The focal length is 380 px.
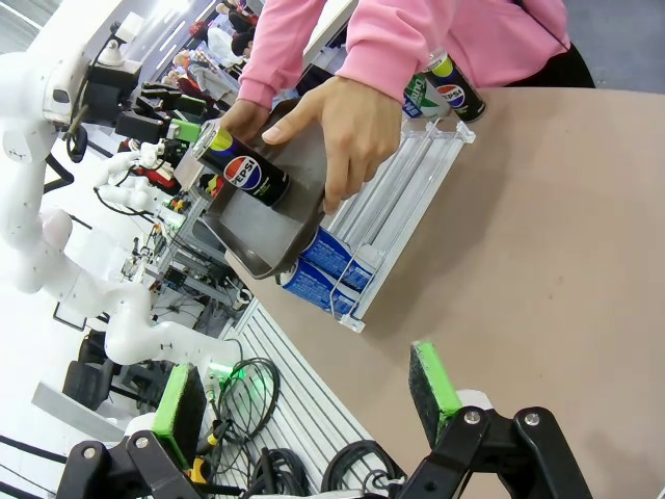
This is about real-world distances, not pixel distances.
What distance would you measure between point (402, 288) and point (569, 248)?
0.848 feet

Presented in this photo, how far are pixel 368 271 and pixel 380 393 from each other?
0.178 metres

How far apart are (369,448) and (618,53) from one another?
93.40 inches

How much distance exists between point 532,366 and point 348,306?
285 millimetres

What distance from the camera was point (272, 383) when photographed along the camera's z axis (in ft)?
3.216

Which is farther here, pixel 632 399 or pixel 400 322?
pixel 400 322

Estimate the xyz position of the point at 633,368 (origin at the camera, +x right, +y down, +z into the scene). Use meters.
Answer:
(0.305, 0.107, 0.278)

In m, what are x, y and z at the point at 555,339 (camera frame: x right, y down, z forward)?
(0.249, 0.085, 0.357)

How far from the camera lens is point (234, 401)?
1.074 m

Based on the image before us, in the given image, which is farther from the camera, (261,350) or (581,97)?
(261,350)

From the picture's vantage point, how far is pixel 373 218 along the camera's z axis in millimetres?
649

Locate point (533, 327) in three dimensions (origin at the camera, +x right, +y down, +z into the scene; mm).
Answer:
(238, 77, 389)

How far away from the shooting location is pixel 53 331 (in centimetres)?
324.7

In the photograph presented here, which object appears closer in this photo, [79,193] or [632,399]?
[632,399]

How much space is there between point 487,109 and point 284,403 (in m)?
0.802

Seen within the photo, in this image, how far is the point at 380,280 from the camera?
1.876 ft

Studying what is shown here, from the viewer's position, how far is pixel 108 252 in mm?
3254

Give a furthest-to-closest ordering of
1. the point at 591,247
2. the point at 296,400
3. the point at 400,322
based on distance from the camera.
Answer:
the point at 296,400 > the point at 400,322 > the point at 591,247

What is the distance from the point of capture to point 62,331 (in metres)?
3.350

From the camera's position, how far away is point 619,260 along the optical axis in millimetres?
327

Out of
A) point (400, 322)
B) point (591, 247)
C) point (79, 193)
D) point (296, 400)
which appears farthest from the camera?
point (79, 193)

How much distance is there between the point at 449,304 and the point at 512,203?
165mm

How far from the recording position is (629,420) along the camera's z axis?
0.840 ft
